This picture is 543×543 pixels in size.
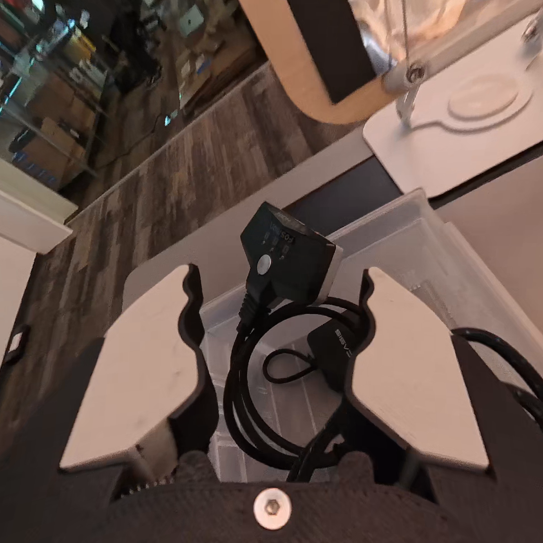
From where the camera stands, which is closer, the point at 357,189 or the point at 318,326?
the point at 318,326

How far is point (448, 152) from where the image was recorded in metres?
0.329

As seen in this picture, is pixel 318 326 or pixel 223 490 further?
pixel 318 326

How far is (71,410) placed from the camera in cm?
6.9

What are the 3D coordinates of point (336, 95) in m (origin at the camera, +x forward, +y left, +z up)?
(0.229, -0.046, 0.123)

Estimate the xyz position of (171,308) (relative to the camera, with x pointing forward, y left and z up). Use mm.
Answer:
(100, 32, -12)

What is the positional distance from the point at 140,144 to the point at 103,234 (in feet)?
3.348

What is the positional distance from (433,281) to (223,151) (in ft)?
6.795

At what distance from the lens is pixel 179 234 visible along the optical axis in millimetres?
1929

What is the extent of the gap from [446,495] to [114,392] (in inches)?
2.79

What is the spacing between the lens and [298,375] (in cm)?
28.8

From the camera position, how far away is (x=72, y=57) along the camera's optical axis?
4.058 m

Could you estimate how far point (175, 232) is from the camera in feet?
6.430

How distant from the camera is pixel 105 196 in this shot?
2.891 metres

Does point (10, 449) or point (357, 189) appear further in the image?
point (357, 189)

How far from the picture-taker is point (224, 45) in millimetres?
2577

